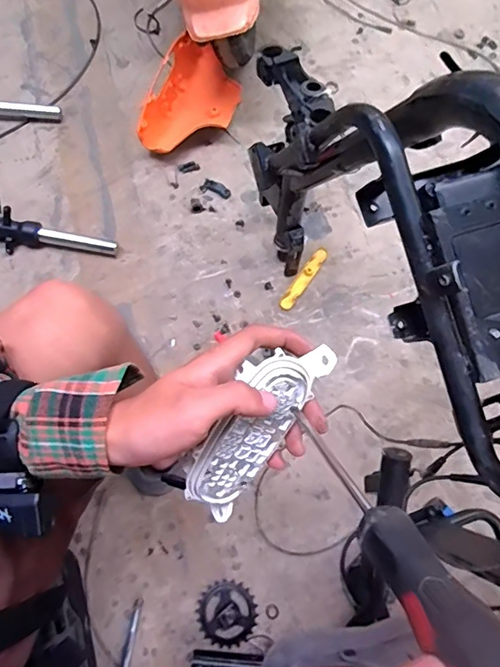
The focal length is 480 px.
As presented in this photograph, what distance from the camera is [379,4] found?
1.171 metres

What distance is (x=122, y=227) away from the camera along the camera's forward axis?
35.89 inches

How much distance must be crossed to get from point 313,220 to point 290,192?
0.660ft

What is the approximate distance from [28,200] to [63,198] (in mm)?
66

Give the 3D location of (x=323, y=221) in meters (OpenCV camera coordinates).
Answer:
(0.137, -0.220, 0.957)

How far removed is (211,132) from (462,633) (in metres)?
0.977

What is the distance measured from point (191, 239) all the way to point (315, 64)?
20.60 inches

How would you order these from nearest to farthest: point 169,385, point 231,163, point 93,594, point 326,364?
point 169,385 < point 326,364 < point 93,594 < point 231,163

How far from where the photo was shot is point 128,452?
0.975ft

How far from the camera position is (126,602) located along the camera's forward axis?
0.706m

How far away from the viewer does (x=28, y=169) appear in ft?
2.973

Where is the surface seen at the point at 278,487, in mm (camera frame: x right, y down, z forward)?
(39, 245, 790)

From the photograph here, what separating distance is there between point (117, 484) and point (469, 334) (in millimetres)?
601

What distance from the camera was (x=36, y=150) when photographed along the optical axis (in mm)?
918

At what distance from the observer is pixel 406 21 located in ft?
3.820

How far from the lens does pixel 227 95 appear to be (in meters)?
1.006

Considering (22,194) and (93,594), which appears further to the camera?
(22,194)

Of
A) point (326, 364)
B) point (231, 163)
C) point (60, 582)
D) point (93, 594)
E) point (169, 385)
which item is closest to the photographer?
point (169, 385)

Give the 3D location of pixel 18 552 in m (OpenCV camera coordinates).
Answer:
(-0.206, 0.192, 0.413)

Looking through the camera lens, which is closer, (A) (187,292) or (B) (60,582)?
(B) (60,582)

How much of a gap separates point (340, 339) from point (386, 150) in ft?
1.829

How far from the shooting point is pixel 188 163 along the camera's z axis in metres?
0.969

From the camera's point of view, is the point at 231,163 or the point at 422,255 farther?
the point at 231,163
